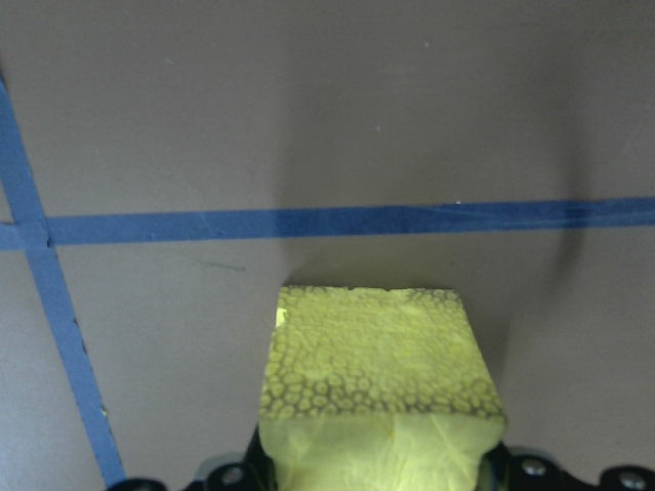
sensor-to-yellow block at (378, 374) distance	4.7 inches.
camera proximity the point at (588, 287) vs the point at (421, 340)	The point at (421, 340).
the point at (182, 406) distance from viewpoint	7.3 inches.
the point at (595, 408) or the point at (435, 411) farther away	The point at (595, 408).
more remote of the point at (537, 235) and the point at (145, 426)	The point at (145, 426).
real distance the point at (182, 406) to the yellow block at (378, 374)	3.9 inches.
